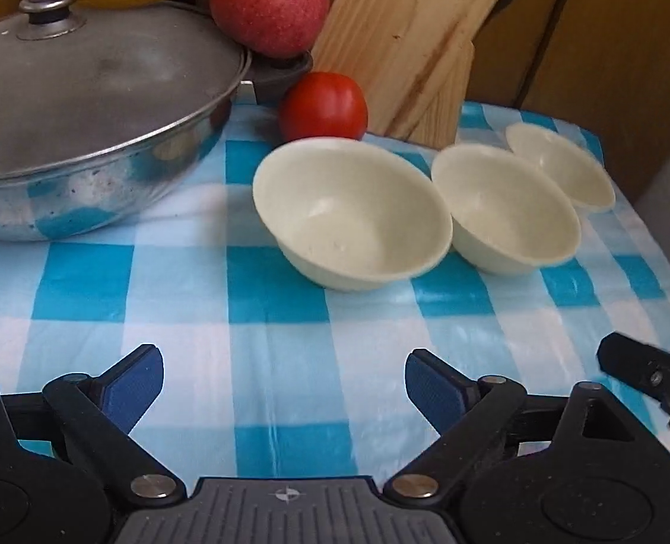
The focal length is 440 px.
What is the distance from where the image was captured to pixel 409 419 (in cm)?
21.5

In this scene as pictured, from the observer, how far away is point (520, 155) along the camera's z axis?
36.3 centimetres

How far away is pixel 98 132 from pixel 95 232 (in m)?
0.087

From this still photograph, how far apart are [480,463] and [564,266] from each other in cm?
29.7

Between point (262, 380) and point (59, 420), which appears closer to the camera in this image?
point (59, 420)

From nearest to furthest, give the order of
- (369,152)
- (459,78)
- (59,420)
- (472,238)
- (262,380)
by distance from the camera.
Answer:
(59,420)
(262,380)
(472,238)
(369,152)
(459,78)

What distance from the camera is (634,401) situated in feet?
0.828

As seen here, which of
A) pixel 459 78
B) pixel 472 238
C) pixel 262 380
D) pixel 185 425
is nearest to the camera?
pixel 185 425

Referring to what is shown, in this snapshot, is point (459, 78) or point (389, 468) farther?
point (459, 78)

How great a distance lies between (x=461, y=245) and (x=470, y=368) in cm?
8.0

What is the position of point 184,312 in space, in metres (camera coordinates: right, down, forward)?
(-0.079, 0.022, 0.225)

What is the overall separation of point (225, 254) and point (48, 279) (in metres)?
0.107

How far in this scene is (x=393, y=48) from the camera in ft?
1.032

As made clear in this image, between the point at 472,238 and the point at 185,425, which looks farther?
the point at 472,238

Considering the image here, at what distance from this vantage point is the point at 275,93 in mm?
286

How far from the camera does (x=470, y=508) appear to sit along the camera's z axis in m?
0.056

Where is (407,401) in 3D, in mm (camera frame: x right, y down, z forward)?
(39, 67, 221)

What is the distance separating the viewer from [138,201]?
225mm

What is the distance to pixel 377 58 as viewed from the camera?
12.69 inches

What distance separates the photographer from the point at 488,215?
328 millimetres

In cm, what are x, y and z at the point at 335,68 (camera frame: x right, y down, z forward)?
(0.3, -16.2, 33.0)

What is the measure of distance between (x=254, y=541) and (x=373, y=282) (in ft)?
0.558

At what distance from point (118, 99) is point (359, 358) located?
0.598 feet
